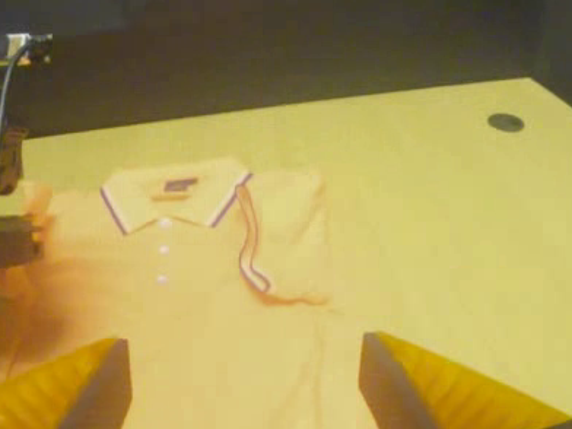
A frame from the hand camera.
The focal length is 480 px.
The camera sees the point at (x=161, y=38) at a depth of 57.6 centimeters.
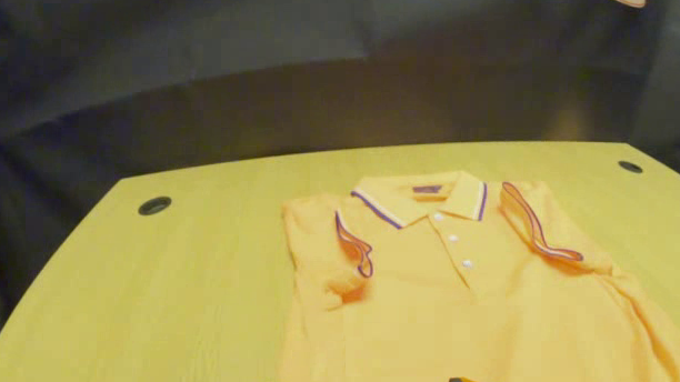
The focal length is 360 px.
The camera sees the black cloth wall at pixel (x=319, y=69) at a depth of 58.3 centimeters.
